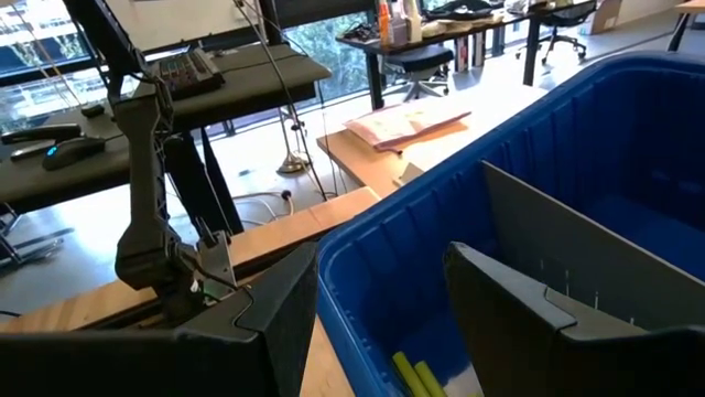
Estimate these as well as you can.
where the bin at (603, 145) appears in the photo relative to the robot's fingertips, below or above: above
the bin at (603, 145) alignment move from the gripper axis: right: 295 mm and down: 35 mm
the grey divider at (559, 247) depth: 331 mm
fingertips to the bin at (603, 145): 446 mm
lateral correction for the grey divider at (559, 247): right
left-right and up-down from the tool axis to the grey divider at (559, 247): right: 182 mm and down: 103 mm
